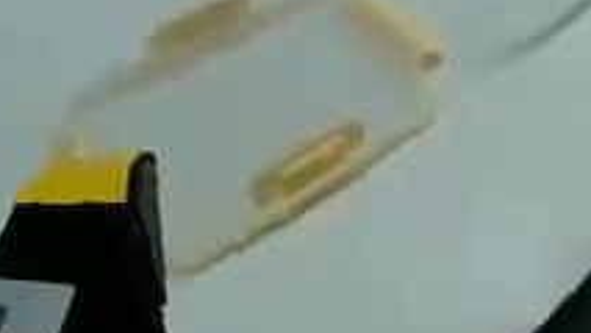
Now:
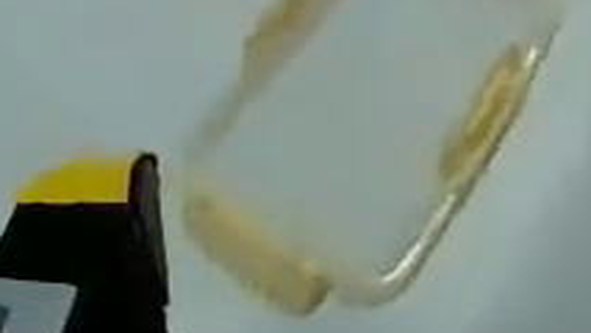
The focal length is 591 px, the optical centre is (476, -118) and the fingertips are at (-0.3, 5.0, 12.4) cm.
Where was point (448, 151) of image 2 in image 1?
[258, 181]
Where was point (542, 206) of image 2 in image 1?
[330, 266]
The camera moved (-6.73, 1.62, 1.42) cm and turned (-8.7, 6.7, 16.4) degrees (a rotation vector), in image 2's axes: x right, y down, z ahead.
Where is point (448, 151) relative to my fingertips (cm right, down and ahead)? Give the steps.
Match in image 1: (258, 181)
Lens distortion: too large to triangulate
Estimated depth: about 19.7 cm
Right of the camera: about -1.0 cm
Down from the camera: about 9.7 cm
Offset = (right, down, depth) - fingertips = (-1.0, 9.7, 19.7) - (-0.3, 5.0, 12.4) = (-0.7, 4.7, 7.3) cm
Between the fingers? no
